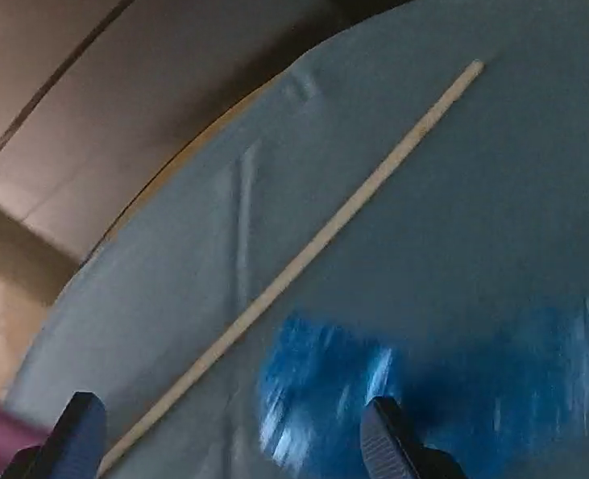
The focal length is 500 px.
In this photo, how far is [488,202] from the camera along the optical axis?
0.26 meters

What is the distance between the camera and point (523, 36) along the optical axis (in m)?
0.32

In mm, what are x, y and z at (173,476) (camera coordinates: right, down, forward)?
(-74, 152, 284)

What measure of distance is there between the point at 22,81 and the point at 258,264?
0.44 m

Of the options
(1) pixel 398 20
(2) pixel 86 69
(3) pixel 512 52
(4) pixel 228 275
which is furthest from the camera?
(2) pixel 86 69

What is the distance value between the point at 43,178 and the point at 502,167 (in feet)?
2.08

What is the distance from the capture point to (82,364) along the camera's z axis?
44.3 centimetres

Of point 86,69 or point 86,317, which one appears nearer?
point 86,317

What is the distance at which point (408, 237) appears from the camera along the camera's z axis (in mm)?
285

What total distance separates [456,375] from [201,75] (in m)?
0.50

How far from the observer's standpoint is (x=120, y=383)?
1.256 ft

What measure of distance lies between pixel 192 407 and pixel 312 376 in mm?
154

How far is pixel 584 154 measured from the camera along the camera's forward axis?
0.774 ft

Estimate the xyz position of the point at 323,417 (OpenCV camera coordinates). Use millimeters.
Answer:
(12, 67, 180)

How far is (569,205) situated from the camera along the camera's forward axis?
227 millimetres

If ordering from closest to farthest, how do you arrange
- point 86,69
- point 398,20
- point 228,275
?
point 228,275 < point 398,20 < point 86,69

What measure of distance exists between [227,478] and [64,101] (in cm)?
53.2

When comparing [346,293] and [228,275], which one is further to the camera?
[228,275]

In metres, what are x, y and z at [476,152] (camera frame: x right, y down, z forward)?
(0.113, -0.054, 0.288)

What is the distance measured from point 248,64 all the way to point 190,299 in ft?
1.12

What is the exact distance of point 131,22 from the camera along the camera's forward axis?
0.53 meters

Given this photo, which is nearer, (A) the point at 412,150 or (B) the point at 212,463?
(B) the point at 212,463

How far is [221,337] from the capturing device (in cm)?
33.7
